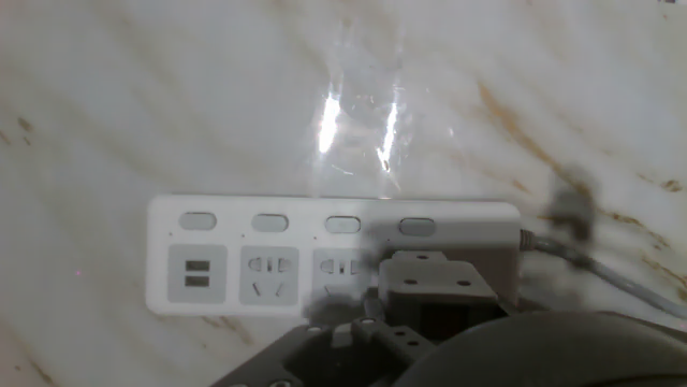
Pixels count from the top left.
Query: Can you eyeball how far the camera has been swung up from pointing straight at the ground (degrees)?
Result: 5 deg.
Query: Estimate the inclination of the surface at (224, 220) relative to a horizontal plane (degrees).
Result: 1 deg.
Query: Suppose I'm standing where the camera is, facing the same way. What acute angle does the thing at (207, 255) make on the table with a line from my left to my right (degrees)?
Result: 0 deg.
